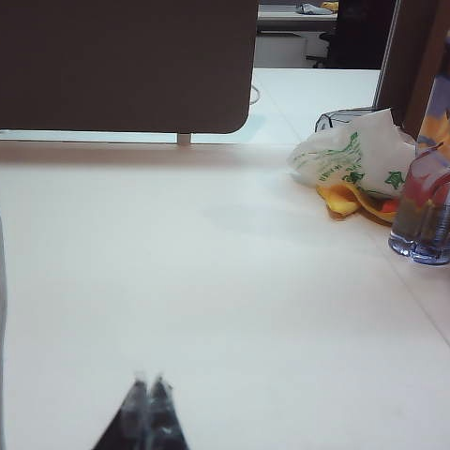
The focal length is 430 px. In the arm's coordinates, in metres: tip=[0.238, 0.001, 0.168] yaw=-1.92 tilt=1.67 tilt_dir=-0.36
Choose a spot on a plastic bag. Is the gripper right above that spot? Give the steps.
Plastic bag: pixel (354, 155)
Spot straight below the gripper: below the image
Gap right in the image ~ 0.181 m
Gap up in the image ~ 0.382 m
Image right, in the arm's axes = (cos(yaw), sin(yaw)) = (cos(-1.92), sin(-1.92)) = (-0.342, -0.940)
Image up, in the arm's axes = (-sin(yaw), cos(yaw)) = (0.940, -0.342)
Move = gap right * image right + gap up * image up = 0.181 * (-0.342, -0.940) + 0.382 * (0.940, -0.342) = (0.297, -0.301) m
Goal = tip + move = (0.238, 0.001) + (0.297, -0.301) = (0.535, -0.300) m
Length of the move = sqrt(0.297**2 + (-0.301)**2) = 0.423 m
Lined up (within 0.02 m)? 0.423 >= 0.02, so no
